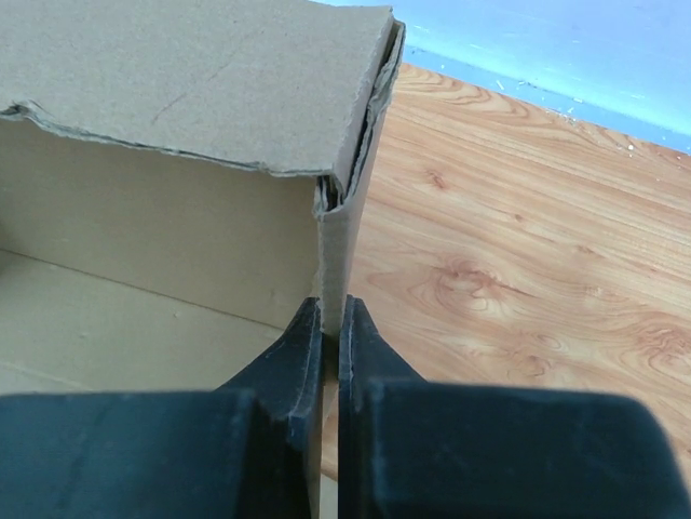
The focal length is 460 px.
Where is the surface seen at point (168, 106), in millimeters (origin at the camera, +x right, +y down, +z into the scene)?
(-38, -32, 97)

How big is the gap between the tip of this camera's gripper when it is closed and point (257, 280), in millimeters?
72

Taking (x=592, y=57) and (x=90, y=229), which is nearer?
(x=90, y=229)

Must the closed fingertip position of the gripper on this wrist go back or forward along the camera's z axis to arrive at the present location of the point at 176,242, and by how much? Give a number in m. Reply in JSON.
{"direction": "forward", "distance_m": 0.056}

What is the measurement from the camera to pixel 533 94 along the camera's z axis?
0.349m

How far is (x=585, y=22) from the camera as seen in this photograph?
30.6 cm

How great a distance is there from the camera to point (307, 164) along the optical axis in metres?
0.087

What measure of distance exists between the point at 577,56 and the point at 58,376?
0.385 metres

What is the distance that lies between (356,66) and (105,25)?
64 millimetres

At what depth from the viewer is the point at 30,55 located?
4.13 inches

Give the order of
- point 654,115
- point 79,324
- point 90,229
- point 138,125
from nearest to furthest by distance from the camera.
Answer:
1. point 138,125
2. point 90,229
3. point 79,324
4. point 654,115

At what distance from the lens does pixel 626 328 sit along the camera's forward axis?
275mm

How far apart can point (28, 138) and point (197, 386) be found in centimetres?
13.8

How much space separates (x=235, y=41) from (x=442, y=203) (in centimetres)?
20.9

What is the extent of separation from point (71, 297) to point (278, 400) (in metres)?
0.226

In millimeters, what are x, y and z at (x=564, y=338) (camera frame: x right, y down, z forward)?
(125, 46, 270)

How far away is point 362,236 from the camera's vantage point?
284 mm

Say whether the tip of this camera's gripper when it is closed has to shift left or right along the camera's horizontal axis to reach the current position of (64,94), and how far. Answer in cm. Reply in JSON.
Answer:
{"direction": "left", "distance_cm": 5.0}

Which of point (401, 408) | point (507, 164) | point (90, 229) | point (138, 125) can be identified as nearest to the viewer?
point (401, 408)

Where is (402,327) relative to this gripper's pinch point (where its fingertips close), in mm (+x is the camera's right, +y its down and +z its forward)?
(43, 21, 115)

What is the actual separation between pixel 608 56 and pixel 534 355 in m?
0.215

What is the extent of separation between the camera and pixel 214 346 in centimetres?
24.5

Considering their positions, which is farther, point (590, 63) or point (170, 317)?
point (590, 63)

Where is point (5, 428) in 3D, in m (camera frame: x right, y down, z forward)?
(-0.024, 0.012, 0.032)

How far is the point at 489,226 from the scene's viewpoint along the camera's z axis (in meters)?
0.294

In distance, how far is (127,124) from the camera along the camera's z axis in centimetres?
9.4

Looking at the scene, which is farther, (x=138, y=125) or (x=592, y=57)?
(x=592, y=57)
